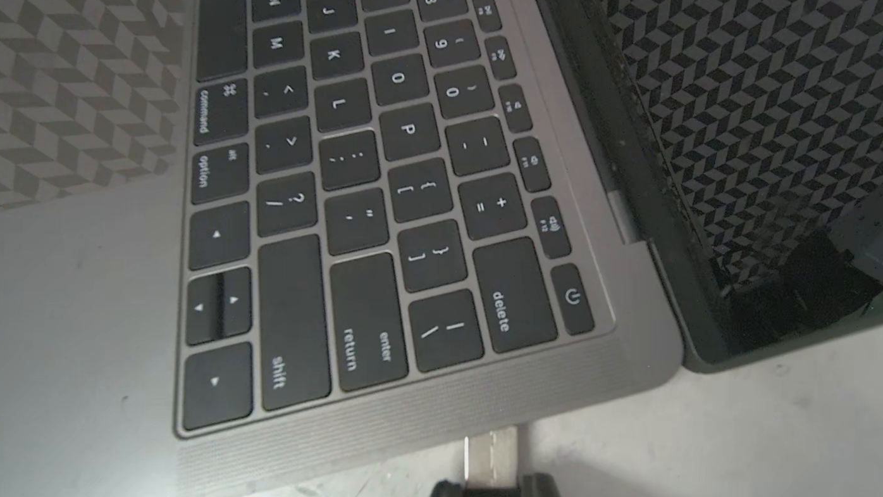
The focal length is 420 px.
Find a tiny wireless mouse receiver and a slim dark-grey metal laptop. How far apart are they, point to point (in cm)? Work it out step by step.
Tiny wireless mouse receiver: at (490, 472), depth ≈ 9.6 cm
Slim dark-grey metal laptop: at (19, 314), depth ≈ 10.8 cm
Gap across the image ≈ 12.3 cm
Depth gap = 10.8 - 9.6 = 1.2 cm
Total distance = √(gap across the image² + depth gap²) = √(12.3² + 1.2²) = 12.4 cm
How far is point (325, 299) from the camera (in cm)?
10.3
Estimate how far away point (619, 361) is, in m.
0.097
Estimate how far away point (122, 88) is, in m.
0.128
